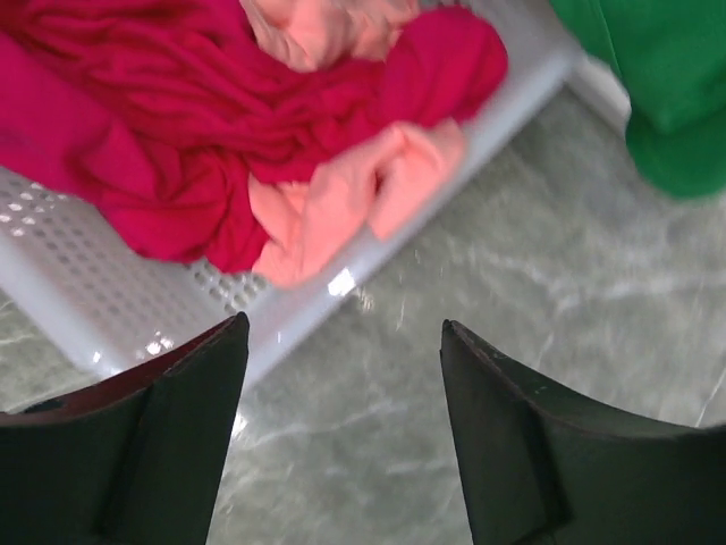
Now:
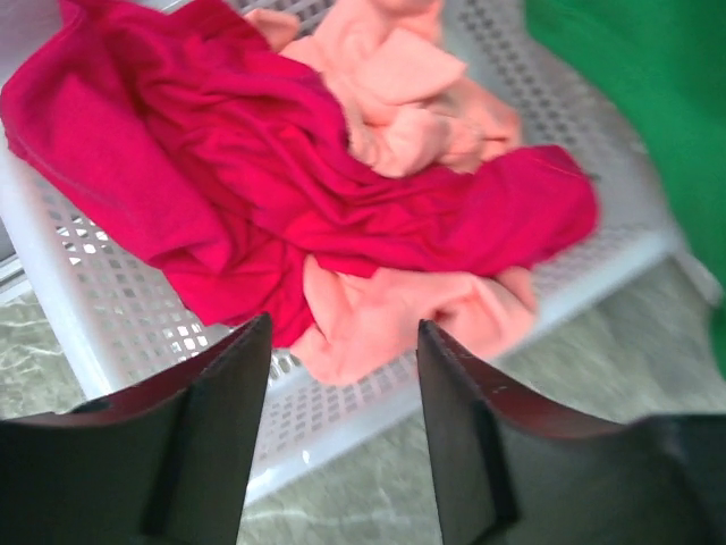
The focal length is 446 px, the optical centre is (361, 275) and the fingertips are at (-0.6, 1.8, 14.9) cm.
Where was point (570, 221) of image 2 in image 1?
[480, 66]
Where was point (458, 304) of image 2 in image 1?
[393, 160]
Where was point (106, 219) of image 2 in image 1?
[23, 164]
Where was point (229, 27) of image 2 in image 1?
out of view
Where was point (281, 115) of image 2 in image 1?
[179, 22]
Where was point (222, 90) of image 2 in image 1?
[111, 10]
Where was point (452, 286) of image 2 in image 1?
[383, 142]
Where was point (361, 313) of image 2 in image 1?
[309, 209]
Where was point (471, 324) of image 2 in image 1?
[409, 173]
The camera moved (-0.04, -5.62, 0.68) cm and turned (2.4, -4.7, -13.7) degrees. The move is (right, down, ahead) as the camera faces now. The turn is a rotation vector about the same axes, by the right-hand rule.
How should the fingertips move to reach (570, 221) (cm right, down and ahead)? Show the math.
In image 1: (480, 66)
Lens distortion: small
Without the rotation = (480, 66) rotated by (-2.4, 4.7, 13.7) degrees = (562, 121)
Parallax in y = 121 - 221 = -100 px
Pixels from centre = 121 - 275 = -154 px
Depth = (focal length · move down - pixels from centre · move ahead) / parallax = (446 · (-5.62) - (-154) · 0.68) / (-100) = (-2506.52 - (-104.72)) / (-100) = -2401.8 / (-100) = 24.0 cm
Right of the camera = (x - centre x) · depth / focal length = (570 - 361) · 24.0 / 446 = 11.2 cm
Down from the camera = (y - centre y) · depth / focal length = (221 - 275) · 24.0 / 446 = -2.9 cm
From the fingertips = (right, down, depth) - fingertips = (11.2, -2.9, 24.0) - (-0.6, 1.8, 14.9) = (11.8, -4.7, 9.1) cm
If I closed now, would that point be between the fingertips? no
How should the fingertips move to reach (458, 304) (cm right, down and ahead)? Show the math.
In image 1: (393, 160)
Lens distortion: small
Without the rotation = (393, 160) rotated by (-2.4, 4.7, 13.7) degrees = (454, 194)
Parallax in y = 194 - 304 = -110 px
Pixels from centre = 194 - 275 = -81 px
Depth = (focal length · move down - pixels from centre · move ahead) / parallax = (446 · (-5.62) - (-81) · 0.68) / (-110) = (-2506.52 - (-55.08)) / (-110) = -2451.44 / (-110) = 22.3 cm
Right of the camera = (x - centre x) · depth / focal length = (458 - 361) · 22.3 / 446 = 4.8 cm
Down from the camera = (y - centre y) · depth / focal length = (304 - 275) · 22.3 / 446 = 1.5 cm
From the fingertips = (right, down, depth) - fingertips = (4.8, 1.5, 22.3) - (-0.6, 1.8, 14.9) = (5.4, -0.3, 7.4) cm
If I closed now, would that point be between the fingertips? no
